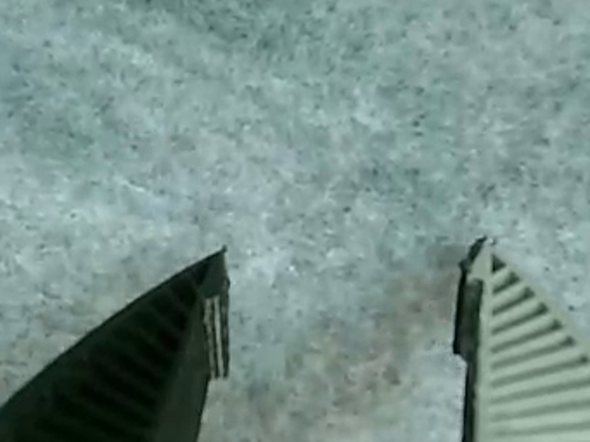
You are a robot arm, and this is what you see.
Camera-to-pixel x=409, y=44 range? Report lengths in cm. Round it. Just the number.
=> 12
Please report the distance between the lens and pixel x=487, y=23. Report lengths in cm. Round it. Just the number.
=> 12
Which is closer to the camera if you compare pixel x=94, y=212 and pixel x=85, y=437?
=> pixel x=85, y=437
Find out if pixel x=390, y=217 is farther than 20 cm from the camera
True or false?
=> False.
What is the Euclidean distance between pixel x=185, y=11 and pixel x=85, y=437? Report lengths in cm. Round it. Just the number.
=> 6
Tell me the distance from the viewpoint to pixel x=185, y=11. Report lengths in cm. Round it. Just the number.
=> 11
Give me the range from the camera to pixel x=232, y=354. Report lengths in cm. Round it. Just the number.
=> 14
